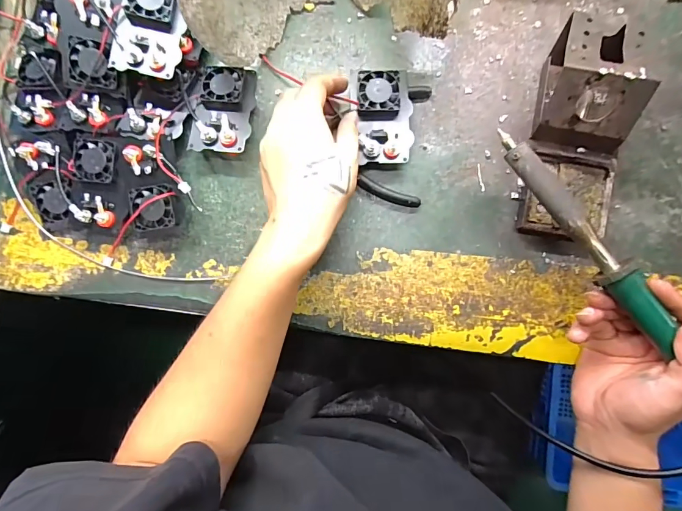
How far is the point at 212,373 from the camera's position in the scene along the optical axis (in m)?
0.281

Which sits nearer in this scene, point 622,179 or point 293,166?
point 293,166

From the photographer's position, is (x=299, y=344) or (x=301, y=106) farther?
(x=299, y=344)

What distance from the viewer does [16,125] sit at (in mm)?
386

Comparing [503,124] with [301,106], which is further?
[503,124]

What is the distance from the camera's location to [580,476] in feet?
1.089

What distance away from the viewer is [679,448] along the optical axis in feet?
0.970

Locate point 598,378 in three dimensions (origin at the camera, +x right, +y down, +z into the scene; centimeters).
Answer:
(21.8, 10.4, 33.0)

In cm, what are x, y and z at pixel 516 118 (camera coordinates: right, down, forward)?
(16.9, -13.1, 37.5)

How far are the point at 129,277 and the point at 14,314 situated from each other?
235 millimetres

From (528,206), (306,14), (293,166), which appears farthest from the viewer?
(306,14)

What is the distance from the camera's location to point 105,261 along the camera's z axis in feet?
1.306

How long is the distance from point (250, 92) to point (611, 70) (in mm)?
310

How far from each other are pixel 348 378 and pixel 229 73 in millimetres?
362

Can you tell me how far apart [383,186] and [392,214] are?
1.13 inches

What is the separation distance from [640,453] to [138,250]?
47.5cm

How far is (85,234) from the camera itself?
1.322ft

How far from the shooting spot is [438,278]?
1.234 ft

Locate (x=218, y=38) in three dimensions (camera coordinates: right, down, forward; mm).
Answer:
(-109, -193, 348)

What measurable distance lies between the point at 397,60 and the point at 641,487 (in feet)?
1.387

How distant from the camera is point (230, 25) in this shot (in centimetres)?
35.4

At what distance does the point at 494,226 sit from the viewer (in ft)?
1.228

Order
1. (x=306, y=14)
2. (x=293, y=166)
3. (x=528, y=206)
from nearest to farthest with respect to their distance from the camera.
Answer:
(x=293, y=166)
(x=528, y=206)
(x=306, y=14)
